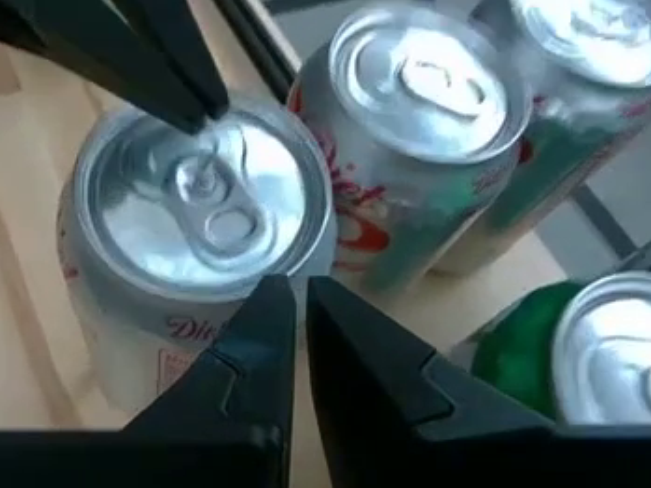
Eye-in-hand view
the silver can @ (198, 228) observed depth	12.1 cm
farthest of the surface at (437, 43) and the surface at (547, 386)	the surface at (437, 43)
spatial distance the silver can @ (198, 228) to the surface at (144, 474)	8.9 cm
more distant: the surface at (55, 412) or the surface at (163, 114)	the surface at (55, 412)
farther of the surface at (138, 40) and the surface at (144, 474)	the surface at (138, 40)
